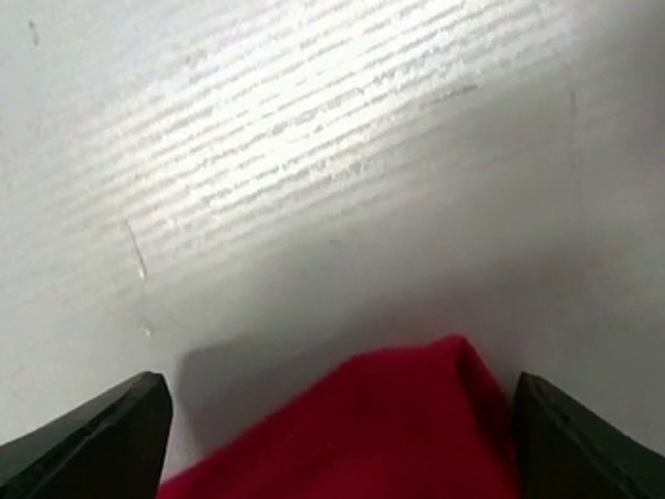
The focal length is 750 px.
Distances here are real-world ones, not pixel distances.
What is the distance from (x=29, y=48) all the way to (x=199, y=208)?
0.045 meters

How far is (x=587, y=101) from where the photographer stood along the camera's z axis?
137 millimetres

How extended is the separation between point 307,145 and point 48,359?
0.072 metres

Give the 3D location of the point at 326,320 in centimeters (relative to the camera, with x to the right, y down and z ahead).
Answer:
(-0.1, 1.5, 15.0)

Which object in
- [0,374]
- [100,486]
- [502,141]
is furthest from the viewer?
[0,374]

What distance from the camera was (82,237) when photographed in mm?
155

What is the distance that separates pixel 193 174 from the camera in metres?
0.150

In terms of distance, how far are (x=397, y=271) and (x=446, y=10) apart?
49 mm

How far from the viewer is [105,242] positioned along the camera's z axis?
155 mm

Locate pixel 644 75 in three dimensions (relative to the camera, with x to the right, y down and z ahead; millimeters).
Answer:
(56, -31, 134)

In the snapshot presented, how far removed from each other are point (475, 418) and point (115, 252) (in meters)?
0.080

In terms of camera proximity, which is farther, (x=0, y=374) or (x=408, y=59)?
(x=0, y=374)

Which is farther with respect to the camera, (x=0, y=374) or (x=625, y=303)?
(x=0, y=374)

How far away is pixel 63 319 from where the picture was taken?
159mm

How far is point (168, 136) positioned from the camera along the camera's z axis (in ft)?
0.490

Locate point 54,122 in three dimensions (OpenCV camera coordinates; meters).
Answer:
(-0.055, -0.025, 0.152)

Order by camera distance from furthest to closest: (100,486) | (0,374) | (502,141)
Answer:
(0,374), (502,141), (100,486)

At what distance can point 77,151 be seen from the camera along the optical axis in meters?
0.153

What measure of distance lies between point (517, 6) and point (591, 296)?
5.5 centimetres

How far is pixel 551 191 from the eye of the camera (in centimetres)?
14.0

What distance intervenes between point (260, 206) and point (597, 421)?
2.95 inches

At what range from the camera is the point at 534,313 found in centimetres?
14.4
